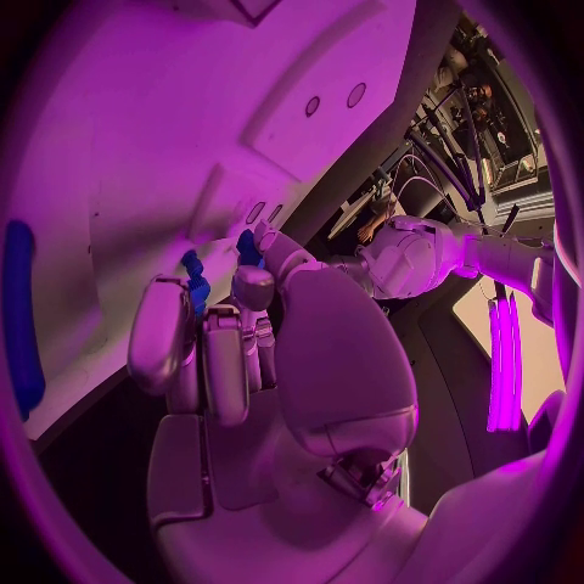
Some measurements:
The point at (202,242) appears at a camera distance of 10.9 cm.
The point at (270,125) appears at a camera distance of 7.2 cm.
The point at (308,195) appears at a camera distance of 22.9 cm.
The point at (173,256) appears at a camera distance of 10.1 cm.
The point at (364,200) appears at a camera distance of 127.4 cm.
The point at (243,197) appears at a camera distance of 11.0 cm.
